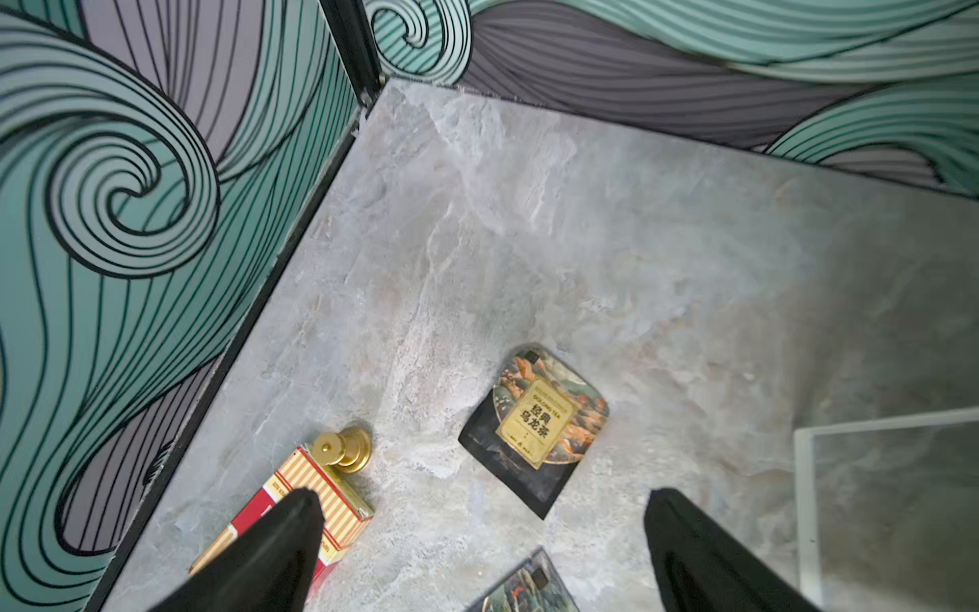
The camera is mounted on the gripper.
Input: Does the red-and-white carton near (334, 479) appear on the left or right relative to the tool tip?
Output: Pretty sure it's left.
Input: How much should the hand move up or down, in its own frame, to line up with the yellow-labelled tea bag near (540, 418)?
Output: It's 9.0 centimeters down.
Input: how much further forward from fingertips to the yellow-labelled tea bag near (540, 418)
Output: 12.8 centimeters along the approach axis.
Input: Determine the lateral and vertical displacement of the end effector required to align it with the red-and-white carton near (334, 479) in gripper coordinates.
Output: The gripper should go 9.9 centimeters left and 10.9 centimeters down.
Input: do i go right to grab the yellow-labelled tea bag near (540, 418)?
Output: Yes
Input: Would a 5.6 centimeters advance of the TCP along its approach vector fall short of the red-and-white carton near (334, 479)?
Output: Yes
